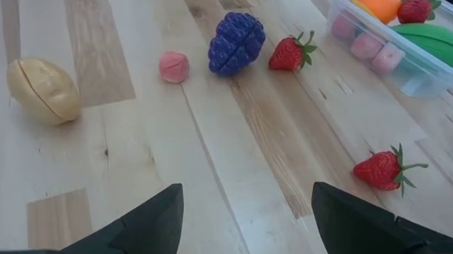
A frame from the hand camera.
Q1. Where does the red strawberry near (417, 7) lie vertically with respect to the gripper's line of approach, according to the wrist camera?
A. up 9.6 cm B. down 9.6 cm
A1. A

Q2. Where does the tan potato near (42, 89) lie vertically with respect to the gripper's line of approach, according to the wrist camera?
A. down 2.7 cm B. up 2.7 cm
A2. B

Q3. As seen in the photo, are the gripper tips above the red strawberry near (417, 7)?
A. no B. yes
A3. A

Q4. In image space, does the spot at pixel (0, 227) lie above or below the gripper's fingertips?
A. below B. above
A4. A

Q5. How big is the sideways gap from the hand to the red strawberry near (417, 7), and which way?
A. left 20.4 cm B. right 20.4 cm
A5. B

